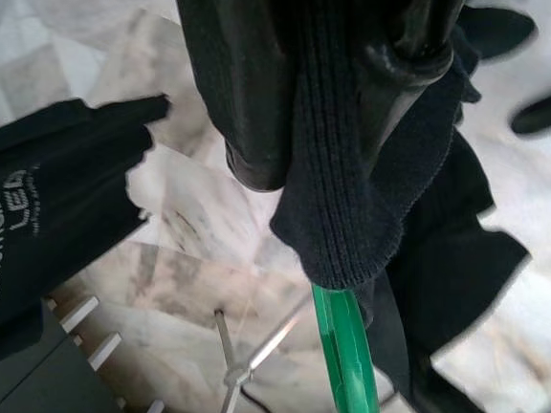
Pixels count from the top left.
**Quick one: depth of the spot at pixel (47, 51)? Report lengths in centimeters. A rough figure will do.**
Roughly 100 cm from the viewpoint.

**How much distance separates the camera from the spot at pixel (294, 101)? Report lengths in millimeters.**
Close to 63 mm.

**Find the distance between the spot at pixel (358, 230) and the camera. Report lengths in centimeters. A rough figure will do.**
6 cm from the camera.

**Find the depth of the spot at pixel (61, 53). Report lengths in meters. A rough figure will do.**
I'd estimate 0.99 m.

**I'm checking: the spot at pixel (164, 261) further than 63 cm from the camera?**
yes

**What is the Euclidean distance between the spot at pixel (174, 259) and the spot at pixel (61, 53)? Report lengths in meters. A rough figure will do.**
It's about 0.65 m.

